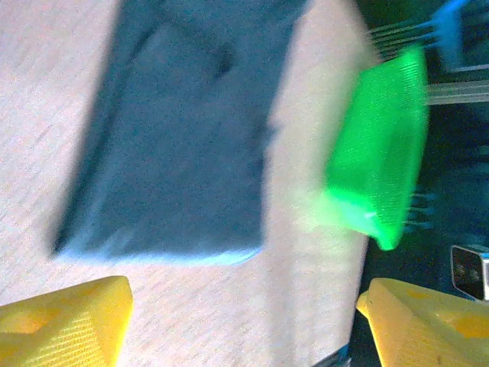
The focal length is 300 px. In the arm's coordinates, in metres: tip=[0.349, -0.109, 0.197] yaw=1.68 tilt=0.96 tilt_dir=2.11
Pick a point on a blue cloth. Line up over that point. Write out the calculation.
Blue cloth: pixel (166, 183)
Going straight down, the gripper lands at: (43, 211)
Offset right in the image ≈ 0.093 m
Offset up in the image ≈ 0.012 m
Image right, in the arm's axes = (cos(yaw), sin(yaw)) = (cos(1.68), sin(1.68)) = (-0.109, 0.994)
Image up, in the arm's axes = (-sin(yaw), cos(yaw)) = (-0.994, -0.109)
Move = offset right × image right + offset up × image up = 0.093 × (-0.109, 0.994) + 0.012 × (-0.994, -0.109) = (-0.022, 0.091) m
Goal = tip + move = (0.349, -0.109) + (-0.022, 0.091) = (0.327, -0.018) m
Length of the move = √((-0.022)² + 0.091²) = 0.094 m
Lined up before the move (within 0.02 m)? 0.094 ≥ 0.02, so no
